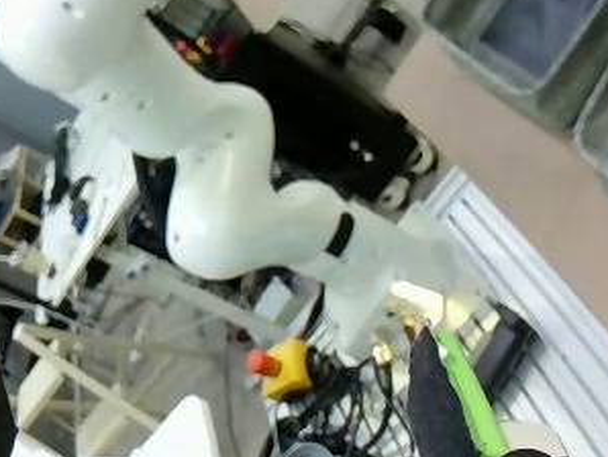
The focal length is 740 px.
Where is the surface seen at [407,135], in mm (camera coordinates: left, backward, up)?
(-322, -2294, 280)

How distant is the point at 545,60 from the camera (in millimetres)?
810

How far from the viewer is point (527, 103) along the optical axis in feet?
2.366

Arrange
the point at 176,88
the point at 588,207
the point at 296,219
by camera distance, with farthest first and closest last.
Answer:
the point at 296,219 > the point at 176,88 > the point at 588,207

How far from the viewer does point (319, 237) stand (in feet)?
2.929

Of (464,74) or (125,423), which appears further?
(125,423)

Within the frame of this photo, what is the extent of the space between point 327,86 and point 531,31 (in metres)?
1.236

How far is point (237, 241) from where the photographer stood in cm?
80.3

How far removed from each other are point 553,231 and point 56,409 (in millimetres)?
2245

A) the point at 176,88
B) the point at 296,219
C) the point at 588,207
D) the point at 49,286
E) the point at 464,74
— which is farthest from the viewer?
the point at 49,286

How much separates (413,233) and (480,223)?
0.113m

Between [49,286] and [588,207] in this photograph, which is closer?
[588,207]

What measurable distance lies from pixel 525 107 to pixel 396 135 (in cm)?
154.4

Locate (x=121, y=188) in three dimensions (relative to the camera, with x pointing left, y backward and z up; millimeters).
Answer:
(516, -2086, 111)

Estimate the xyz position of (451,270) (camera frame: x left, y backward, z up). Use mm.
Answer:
(-200, -999, -57)

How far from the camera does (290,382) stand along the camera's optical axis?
3.679ft

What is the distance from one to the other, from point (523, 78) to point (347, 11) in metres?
2.287

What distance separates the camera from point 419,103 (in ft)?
3.261

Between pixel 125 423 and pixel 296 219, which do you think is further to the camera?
pixel 125 423

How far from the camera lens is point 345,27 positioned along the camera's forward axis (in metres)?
2.962

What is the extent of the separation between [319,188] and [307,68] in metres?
1.171

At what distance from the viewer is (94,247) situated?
2.087 meters

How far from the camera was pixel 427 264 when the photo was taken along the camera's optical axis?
987mm
